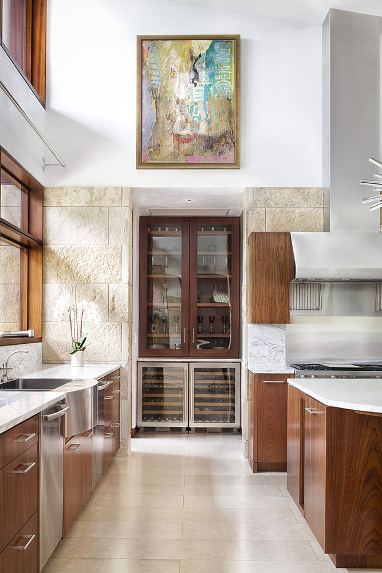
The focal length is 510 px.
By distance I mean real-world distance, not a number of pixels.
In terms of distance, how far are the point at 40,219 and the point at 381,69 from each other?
348cm

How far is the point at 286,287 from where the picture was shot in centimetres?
439

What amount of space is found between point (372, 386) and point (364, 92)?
2.84m

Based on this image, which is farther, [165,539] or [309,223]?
[309,223]

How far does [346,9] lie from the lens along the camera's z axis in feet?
14.9

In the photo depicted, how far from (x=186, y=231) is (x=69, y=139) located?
1.71m

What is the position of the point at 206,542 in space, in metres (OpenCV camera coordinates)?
(0.09, 1.46, 2.90)

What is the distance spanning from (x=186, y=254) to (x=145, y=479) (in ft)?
8.57

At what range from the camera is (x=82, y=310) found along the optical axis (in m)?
4.40

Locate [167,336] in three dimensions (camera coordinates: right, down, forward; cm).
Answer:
(-27, 56, 576)

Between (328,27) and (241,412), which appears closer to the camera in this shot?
(328,27)

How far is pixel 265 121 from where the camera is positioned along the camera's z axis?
4734 mm

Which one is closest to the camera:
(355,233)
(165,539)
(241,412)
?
(165,539)

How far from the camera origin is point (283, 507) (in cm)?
347

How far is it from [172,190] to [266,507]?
9.31 ft

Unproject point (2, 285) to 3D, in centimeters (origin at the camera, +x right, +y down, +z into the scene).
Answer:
(-151, -1, 407)

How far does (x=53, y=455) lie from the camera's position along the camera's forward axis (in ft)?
8.36

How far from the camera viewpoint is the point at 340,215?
4.52 m

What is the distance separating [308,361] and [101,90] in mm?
3193

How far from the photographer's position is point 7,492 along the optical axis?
1.90 meters

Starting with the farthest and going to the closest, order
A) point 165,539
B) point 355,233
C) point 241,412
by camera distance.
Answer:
point 241,412 > point 355,233 > point 165,539

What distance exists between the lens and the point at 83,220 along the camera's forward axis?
4.70m

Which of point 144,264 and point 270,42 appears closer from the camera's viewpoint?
point 270,42
